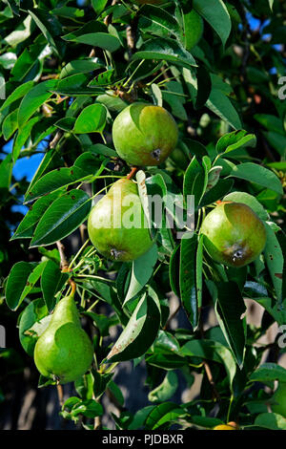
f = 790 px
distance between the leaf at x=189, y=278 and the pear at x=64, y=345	0.176 m
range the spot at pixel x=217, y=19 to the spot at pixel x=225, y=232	0.251 m
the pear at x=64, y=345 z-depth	0.852 m
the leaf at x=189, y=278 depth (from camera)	0.763 m
